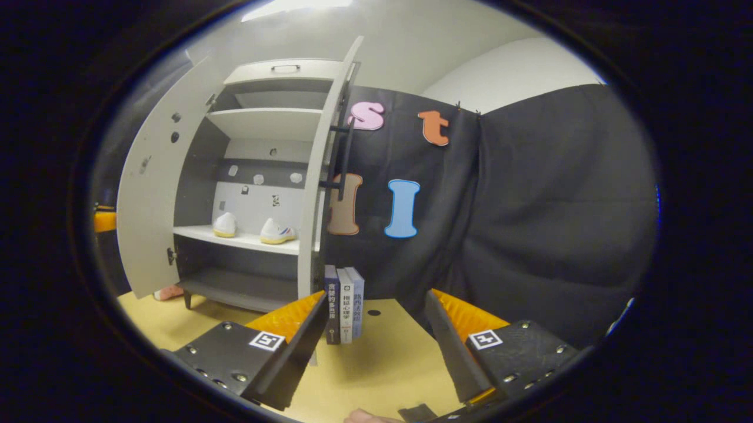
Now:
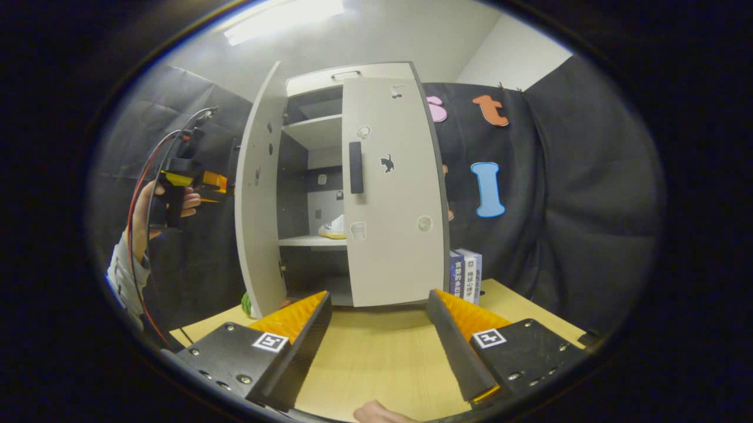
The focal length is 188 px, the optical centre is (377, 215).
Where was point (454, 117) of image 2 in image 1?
[389, 128]
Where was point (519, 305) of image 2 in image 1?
[413, 334]
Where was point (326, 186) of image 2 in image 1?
[235, 178]
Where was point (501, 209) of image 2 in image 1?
[412, 231]
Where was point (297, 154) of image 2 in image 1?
[216, 142]
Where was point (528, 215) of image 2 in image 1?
[443, 241]
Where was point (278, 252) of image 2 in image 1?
[171, 239]
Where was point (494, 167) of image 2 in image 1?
[415, 186]
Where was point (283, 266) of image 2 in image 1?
[174, 253]
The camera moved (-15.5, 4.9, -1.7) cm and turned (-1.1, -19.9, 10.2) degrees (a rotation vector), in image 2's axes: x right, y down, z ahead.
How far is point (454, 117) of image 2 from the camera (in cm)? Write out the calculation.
In image 1: (389, 128)
Lens distortion: too large to triangulate
Depth ≈ 86.5 cm
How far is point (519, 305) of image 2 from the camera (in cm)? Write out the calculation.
In image 1: (413, 334)
Lens distortion: too large to triangulate
Depth ≈ 50.0 cm
